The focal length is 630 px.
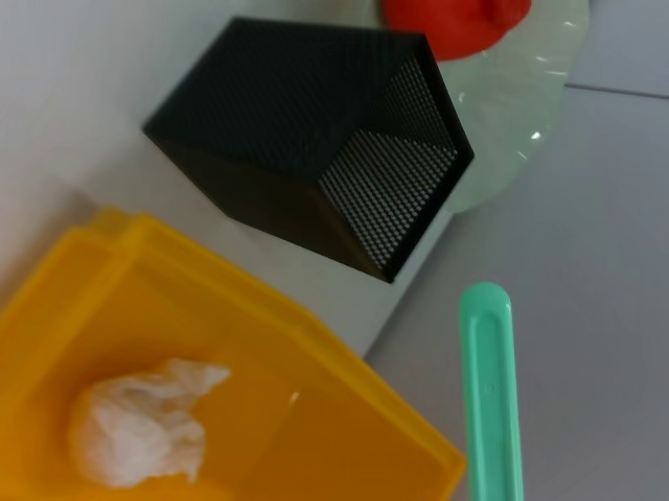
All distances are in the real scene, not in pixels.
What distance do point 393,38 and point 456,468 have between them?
0.220 m

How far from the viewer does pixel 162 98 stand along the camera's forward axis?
0.280 m

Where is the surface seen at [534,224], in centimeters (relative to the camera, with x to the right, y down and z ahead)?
(13.8, -1.9, 45.5)

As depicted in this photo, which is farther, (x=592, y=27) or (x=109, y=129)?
(x=592, y=27)

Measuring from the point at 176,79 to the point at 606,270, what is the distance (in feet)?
0.950

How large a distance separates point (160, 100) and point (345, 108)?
10.0 centimetres

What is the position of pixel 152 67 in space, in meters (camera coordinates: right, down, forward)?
(-0.081, -0.079, 0.272)

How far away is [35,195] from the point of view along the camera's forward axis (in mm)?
252

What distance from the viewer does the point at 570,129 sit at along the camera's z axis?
1.591ft

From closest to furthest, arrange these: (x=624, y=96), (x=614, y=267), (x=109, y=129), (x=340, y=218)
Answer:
1. (x=340, y=218)
2. (x=109, y=129)
3. (x=614, y=267)
4. (x=624, y=96)

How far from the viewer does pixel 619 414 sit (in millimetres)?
362

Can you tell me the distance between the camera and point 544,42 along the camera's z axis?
1.423 feet

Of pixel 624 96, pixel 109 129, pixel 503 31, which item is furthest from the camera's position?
pixel 624 96

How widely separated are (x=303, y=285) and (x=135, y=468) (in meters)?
0.146

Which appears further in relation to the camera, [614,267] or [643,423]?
[614,267]

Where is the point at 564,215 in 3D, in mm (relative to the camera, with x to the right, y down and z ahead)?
(157, -26, 447)

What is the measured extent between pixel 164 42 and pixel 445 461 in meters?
0.246

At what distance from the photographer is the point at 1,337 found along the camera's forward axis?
0.223 meters

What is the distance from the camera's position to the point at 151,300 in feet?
0.989

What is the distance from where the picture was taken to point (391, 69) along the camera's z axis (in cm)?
22.4

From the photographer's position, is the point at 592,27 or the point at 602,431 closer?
the point at 602,431

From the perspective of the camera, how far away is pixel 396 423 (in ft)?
1.000

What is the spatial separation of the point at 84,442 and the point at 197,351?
75 mm
